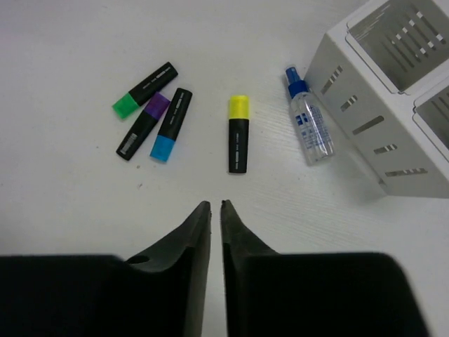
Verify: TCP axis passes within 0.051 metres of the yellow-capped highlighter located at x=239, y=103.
No.

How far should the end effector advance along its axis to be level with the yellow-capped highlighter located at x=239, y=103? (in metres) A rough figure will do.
Looks like 0.22 metres.

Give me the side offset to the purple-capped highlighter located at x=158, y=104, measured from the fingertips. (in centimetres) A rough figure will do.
Just about 9 centimetres left.

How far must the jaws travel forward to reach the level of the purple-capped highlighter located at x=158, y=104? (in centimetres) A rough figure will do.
Still 23 centimetres.

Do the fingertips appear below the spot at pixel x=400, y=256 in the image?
No.

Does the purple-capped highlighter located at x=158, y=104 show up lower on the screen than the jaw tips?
No.

